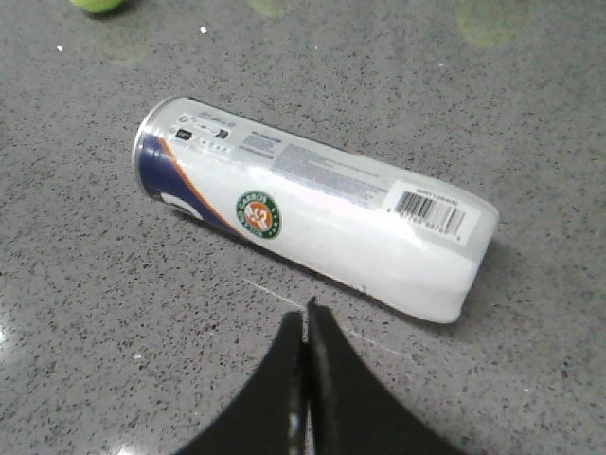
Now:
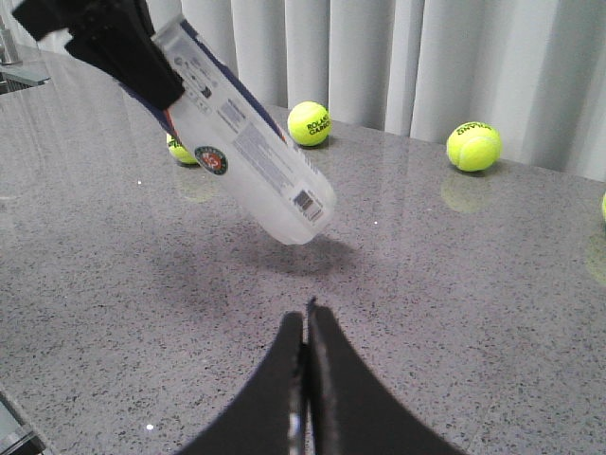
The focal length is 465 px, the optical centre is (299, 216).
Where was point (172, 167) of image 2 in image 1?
[79, 21]
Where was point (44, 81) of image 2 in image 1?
out of view
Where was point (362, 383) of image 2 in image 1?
on the gripper
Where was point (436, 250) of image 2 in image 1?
[451, 140]
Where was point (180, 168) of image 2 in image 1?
[89, 21]
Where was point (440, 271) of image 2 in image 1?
[457, 177]
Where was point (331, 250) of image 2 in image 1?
hidden
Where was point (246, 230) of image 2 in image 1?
hidden
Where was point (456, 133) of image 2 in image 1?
out of view
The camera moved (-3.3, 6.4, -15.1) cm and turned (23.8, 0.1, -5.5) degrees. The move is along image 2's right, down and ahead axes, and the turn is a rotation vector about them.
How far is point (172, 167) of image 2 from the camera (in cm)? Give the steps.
Same point in image 1: (79, 21)
Lens distortion: small
Without the rotation = (79, 21) rotated by (-23.8, -0.1, 5.5) degrees = (106, 206)
Disparity in x = 106 − 172 = -66 px
Pixels from centre = 106 − 299 = -193 px
Depth = (focal length × move right − pixels from centre × move ahead) ÷ disparity = (465 × (-3.3) − (-193) × (-15.1)) ÷ (-66) = (-1534.5 − 2914.3) ÷ (-66) = -4448.8 ÷ (-66) = 67.4 cm
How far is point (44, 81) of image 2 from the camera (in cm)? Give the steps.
Same point in image 1: out of view, so can't triangulate
Depth ≈ 112.8 cm
